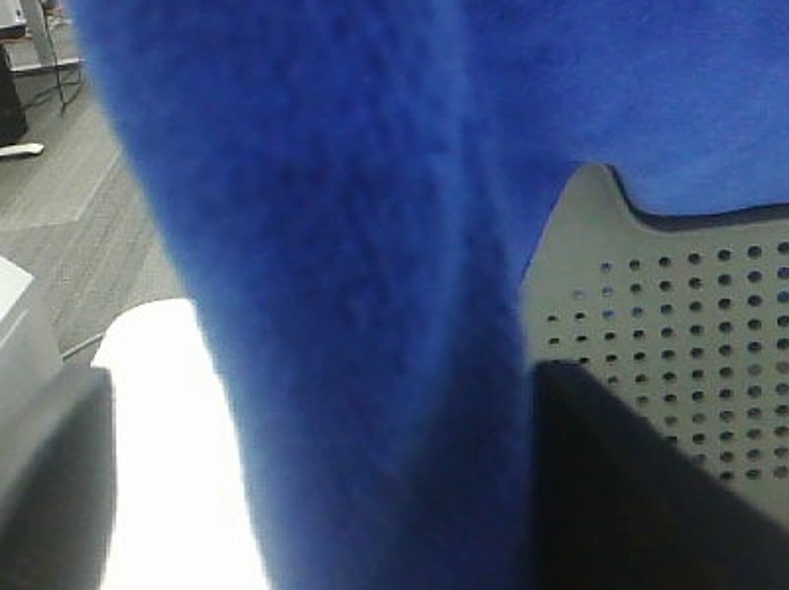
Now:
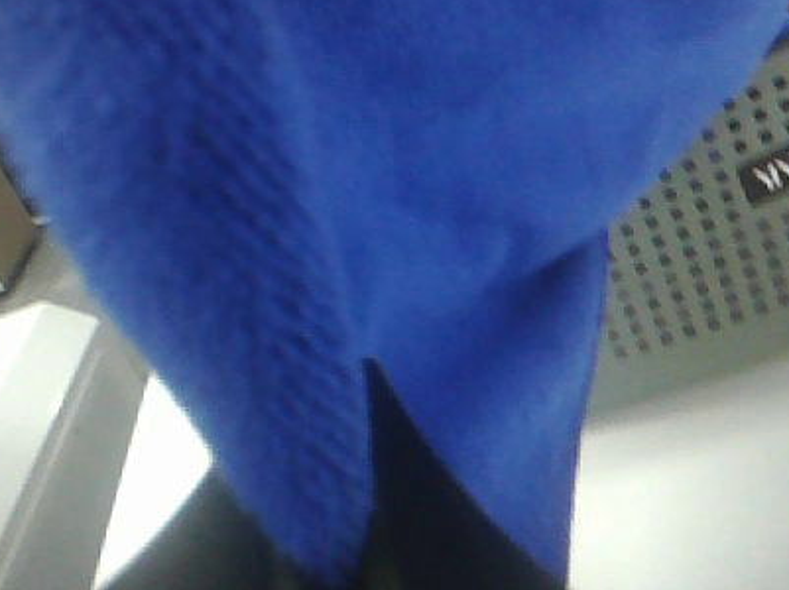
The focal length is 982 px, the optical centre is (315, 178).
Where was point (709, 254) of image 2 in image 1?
[745, 401]
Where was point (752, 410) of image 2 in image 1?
hidden
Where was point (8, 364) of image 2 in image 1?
out of view
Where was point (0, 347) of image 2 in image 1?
out of view
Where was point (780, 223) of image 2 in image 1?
out of view
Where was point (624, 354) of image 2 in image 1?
hidden
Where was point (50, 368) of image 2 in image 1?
out of view
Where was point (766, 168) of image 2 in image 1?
out of view
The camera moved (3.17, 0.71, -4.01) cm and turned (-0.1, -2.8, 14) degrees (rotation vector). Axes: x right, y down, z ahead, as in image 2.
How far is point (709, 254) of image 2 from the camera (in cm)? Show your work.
Match in image 1: (745, 401)
Lens distortion: small
Corrected for the turn = (745, 401) rotated by (0.1, 2.8, -14) degrees = (845, 285)
Shift in x = 845 - 709 = 136 px
Pixels from centre = 845 - 315 = 530 px
Depth = (focal length * move right - pixels from centre * move ahead) / shift = (982 * 3.17 - 530 * (-4.01)) / 136 = (3112.94 - (-2125.3)) / 136 = 5238.24 / 136 = 38.5 cm
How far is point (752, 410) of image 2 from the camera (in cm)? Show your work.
Match in image 1: hidden, so can't triangulate
Estimated depth ≈ 41.5 cm
